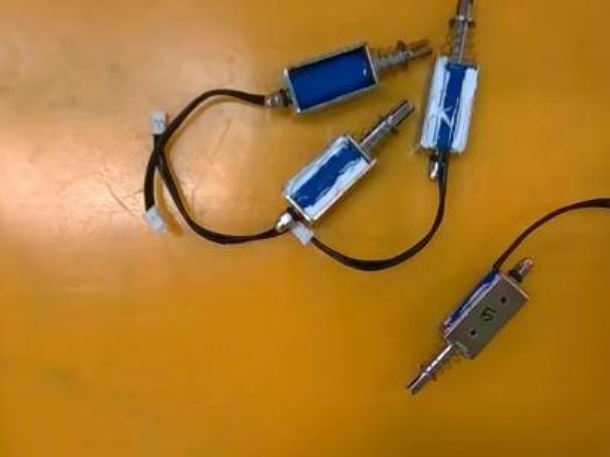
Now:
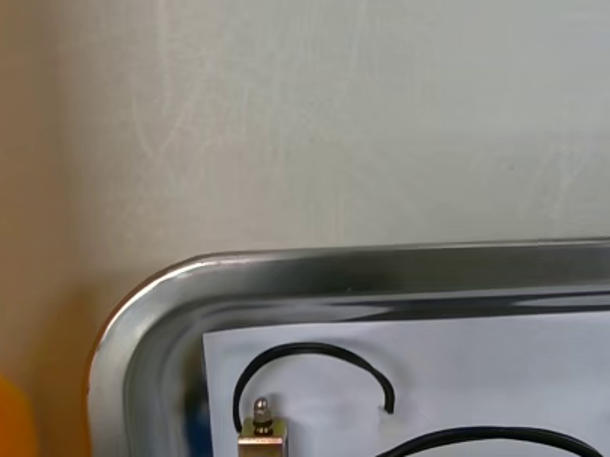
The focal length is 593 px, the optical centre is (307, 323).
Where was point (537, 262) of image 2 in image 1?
out of view
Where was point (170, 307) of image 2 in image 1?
out of view
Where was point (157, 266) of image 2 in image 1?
out of view
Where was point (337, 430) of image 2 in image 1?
out of view
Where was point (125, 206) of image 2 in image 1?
out of view
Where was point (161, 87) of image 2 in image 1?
out of view
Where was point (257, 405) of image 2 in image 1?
out of view
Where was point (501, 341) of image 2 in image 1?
out of view
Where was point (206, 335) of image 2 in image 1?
out of view
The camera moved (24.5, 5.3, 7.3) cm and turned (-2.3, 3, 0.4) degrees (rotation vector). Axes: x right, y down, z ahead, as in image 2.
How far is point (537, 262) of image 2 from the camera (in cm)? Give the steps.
In image 1: out of view, so can't triangulate
Depth ~ 14.6 cm
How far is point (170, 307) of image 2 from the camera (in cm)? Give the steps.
In image 1: out of view, so can't triangulate
Depth ~ 14.4 cm
